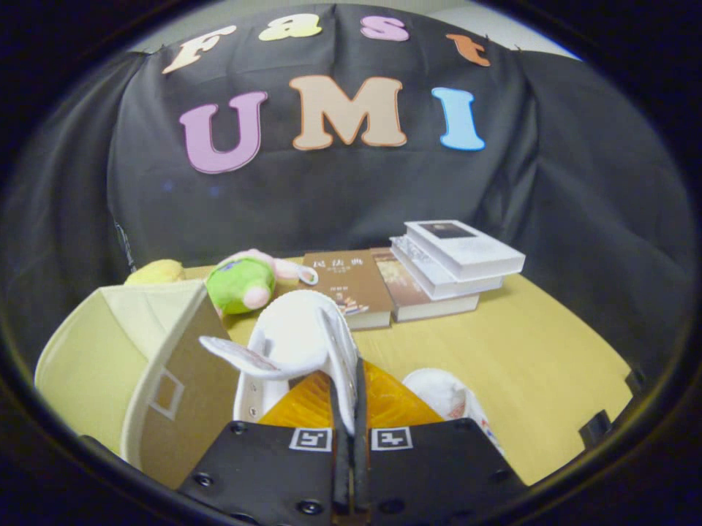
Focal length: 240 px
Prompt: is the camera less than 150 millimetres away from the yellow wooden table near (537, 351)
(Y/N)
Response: N

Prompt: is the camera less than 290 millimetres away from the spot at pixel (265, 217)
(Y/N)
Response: N

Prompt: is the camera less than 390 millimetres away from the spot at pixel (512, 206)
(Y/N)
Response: N

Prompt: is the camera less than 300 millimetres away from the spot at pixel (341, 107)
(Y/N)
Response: N

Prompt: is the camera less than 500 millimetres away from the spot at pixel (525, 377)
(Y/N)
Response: Y

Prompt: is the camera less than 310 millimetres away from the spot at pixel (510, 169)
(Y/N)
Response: N

